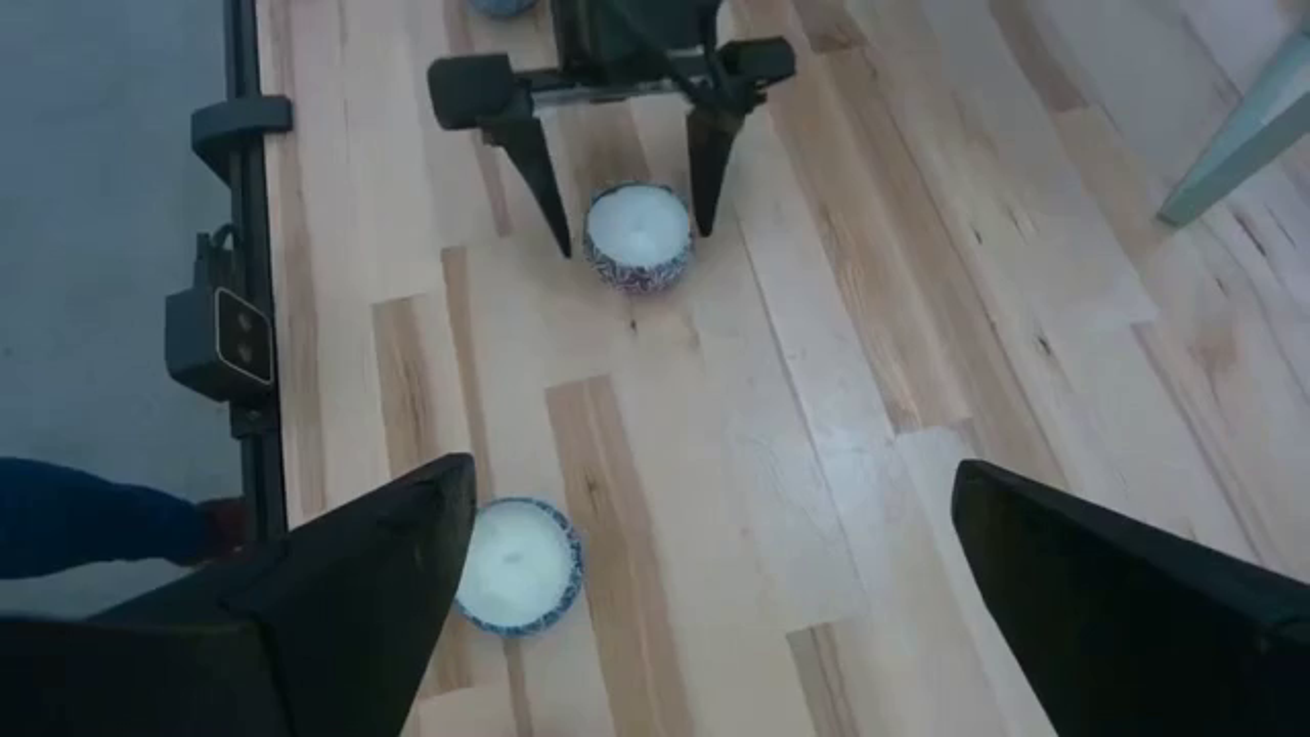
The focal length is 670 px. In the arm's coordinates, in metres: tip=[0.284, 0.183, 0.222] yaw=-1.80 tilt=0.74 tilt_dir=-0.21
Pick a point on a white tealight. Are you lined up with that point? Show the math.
White tealight: at (520, 553)
Spot straight below the gripper: (687, 584)
Gap right in the image ≈ -0.076 m
Gap up in the image ≈ 0.011 m
Image right, in the arm's axes = (cos(yaw), sin(yaw)) = (cos(-1.80), sin(-1.80)) = (-0.227, -0.974)
Image up, in the arm's axes = (-sin(yaw), cos(yaw)) = (0.974, -0.227)
Move = gap right * image right + gap up * image up = -0.076 * (-0.227, -0.974) + 0.011 * (0.974, -0.227) = (0.028, 0.072) m
Target = tip + move = (0.284, 0.183) + (0.028, 0.072) = (0.312, 0.255) m
Length of the move = sqrt(0.028^2 + 0.072^2) = 0.077 m
Lined up (within 0.02 m)? 0.077 >= 0.02, so no
